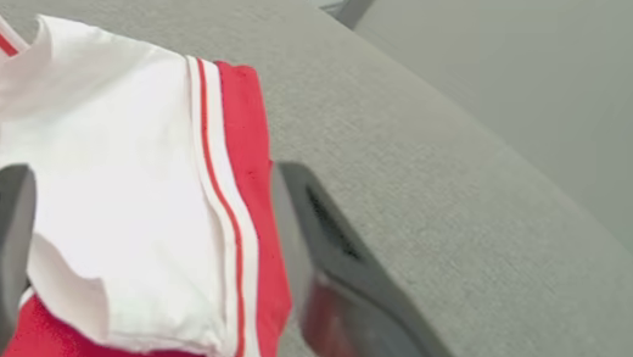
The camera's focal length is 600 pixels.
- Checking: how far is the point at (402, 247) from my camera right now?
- 332 mm.
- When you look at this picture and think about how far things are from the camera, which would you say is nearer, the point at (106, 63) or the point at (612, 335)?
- The point at (106, 63).
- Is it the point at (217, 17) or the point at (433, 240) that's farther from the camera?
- The point at (217, 17).
